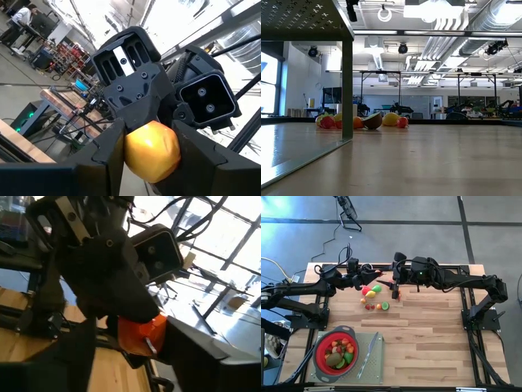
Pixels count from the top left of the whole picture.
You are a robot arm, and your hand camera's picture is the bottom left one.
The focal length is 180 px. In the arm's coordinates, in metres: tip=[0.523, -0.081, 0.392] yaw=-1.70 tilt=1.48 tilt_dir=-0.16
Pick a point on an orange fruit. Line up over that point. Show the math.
Orange fruit: at (142, 334)
Spot straight below the gripper: (132, 321)
Gap right in the picture: about 0.005 m
Gap up in the picture: about -0.012 m
Picture right, in the arm's axes = (cos(yaw), sin(yaw)) = (cos(-1.70), sin(-1.70)) = (-0.129, -0.992)
Picture up, in the arm's axes = (-sin(yaw), cos(yaw)) = (0.992, -0.129)
Move = gap right * picture right + gap up * picture up = 0.005 * (-0.129, -0.992) + (-0.012) * (0.992, -0.129) = (-0.013, -0.003) m
New position = tip + move = (0.523, -0.081) + (-0.013, -0.003) = (0.510, -0.084) m
Length of the move = sqrt((-0.013)^2 + (-0.003)^2) = 0.013 m
Lined up to begin with (within 0.02 m)? 0.013 < 0.02, so yes
